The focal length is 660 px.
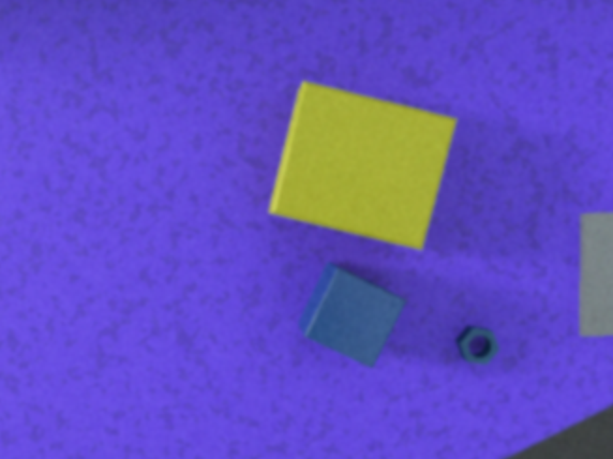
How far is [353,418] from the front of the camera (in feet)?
0.838

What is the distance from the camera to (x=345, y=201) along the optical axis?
228 mm

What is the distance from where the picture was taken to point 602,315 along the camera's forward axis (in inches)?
10.25

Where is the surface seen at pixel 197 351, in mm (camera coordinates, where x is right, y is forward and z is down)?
(-42, 248, 47)

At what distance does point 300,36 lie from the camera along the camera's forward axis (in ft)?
0.811

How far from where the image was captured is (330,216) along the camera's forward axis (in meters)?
0.228

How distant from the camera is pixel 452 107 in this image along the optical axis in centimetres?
25.4

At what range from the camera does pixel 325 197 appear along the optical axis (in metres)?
0.227

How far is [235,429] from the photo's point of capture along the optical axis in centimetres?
25.1
